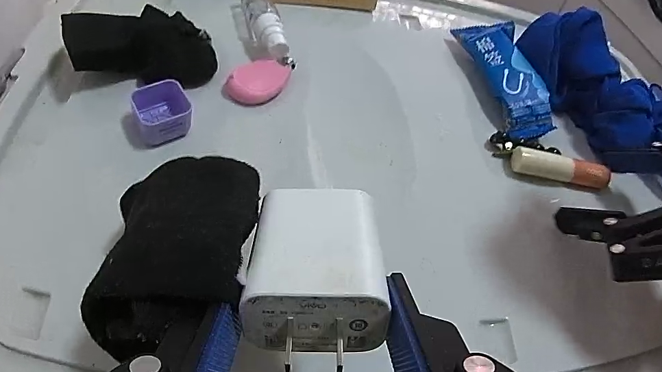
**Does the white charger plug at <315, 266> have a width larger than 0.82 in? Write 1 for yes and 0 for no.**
1

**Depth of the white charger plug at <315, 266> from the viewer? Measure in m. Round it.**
Around 0.11 m

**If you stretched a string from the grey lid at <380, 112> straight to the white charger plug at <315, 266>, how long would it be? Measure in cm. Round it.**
Around 19 cm

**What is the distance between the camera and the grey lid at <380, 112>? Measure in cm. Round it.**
Around 28 cm

